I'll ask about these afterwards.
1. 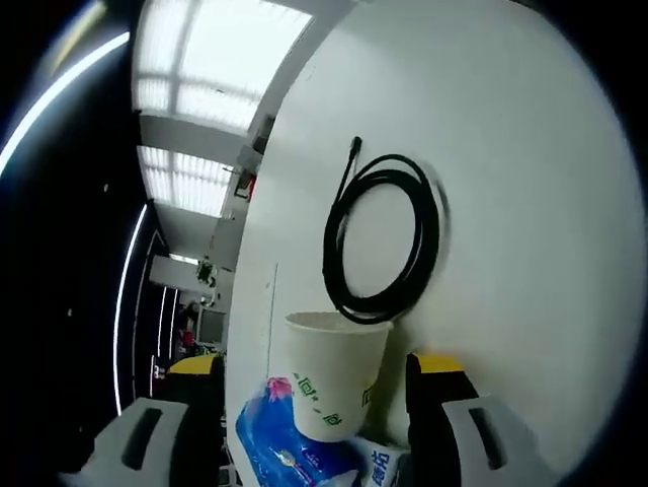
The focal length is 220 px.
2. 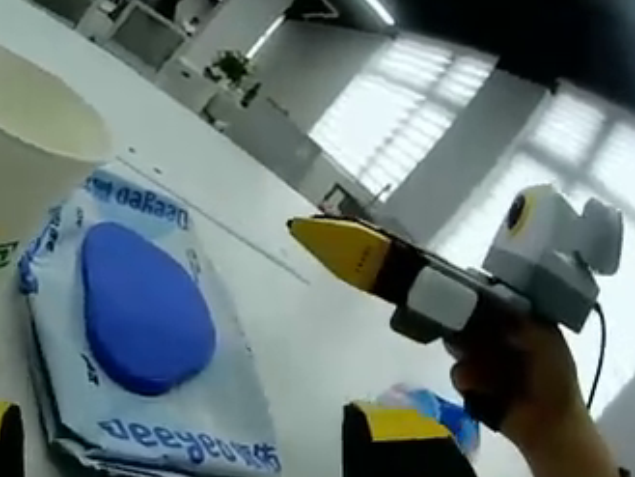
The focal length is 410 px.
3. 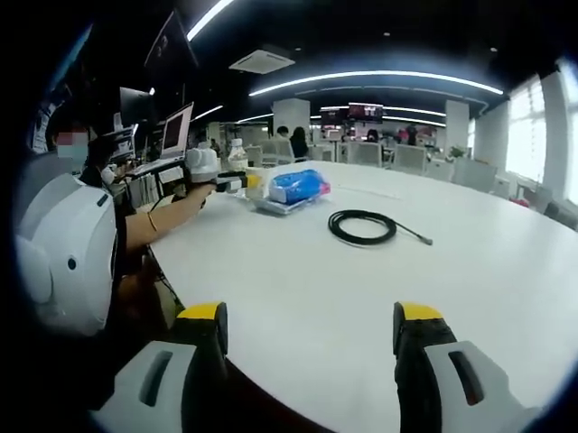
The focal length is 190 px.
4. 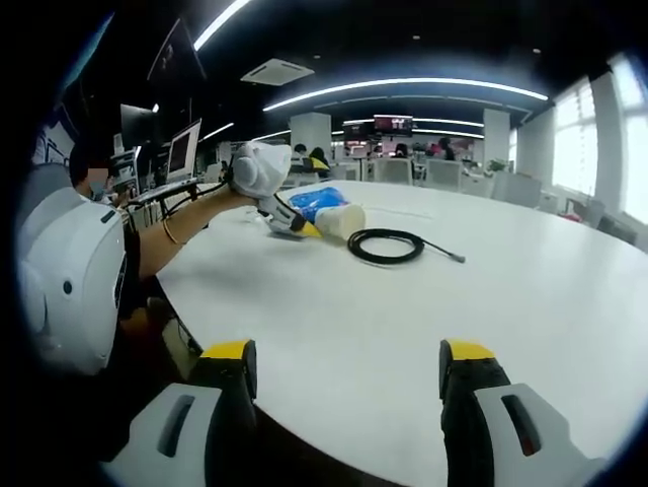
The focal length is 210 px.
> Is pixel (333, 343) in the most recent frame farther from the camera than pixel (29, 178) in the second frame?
yes
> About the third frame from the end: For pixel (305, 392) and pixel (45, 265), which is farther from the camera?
pixel (305, 392)
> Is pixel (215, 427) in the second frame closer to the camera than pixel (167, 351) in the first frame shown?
yes
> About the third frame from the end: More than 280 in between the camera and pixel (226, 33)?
no
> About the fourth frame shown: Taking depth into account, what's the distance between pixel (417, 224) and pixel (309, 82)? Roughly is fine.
186 in
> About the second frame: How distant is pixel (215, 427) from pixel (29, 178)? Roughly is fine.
5 in
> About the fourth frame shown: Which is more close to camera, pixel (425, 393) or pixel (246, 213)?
pixel (425, 393)
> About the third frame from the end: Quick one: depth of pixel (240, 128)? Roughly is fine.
85 in
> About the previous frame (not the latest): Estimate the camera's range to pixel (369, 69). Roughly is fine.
117 in
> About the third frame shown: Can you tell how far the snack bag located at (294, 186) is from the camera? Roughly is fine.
18 in
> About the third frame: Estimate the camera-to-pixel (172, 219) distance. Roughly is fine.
13 in
